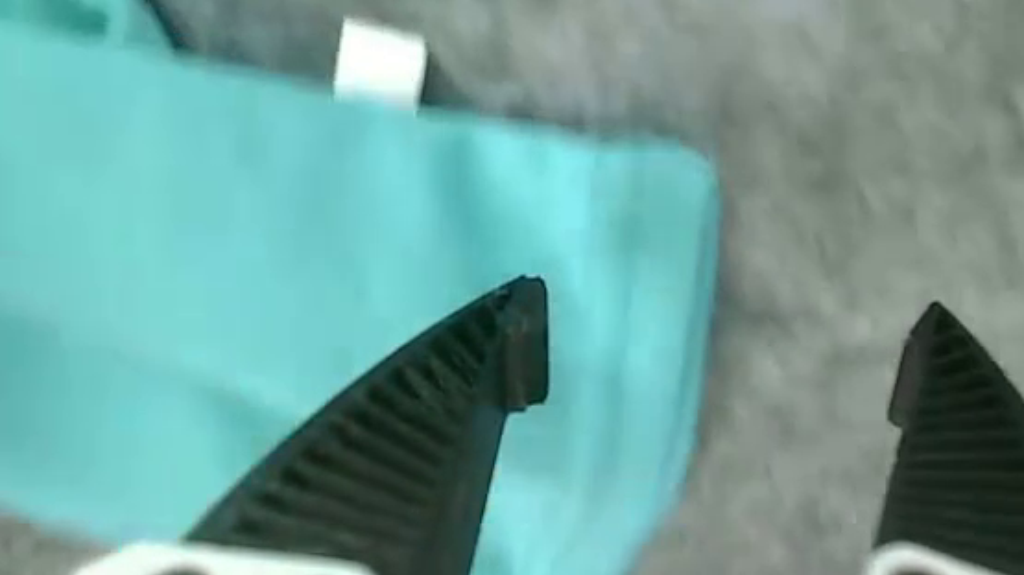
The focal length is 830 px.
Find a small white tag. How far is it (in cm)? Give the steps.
Position in the image: (379, 63)
Edges: (336, 56), (425, 71)
Size in pixels = √((425 - 336)² + (71 - 56)²) = 90 px
Physical size ≈ 1.5 cm
Depth = focal length · physical size / size in pixels = 830 · 1.5 / 90 = 13.8 cm
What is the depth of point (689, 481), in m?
0.183
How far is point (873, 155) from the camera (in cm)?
14.5
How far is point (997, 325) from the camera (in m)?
0.161
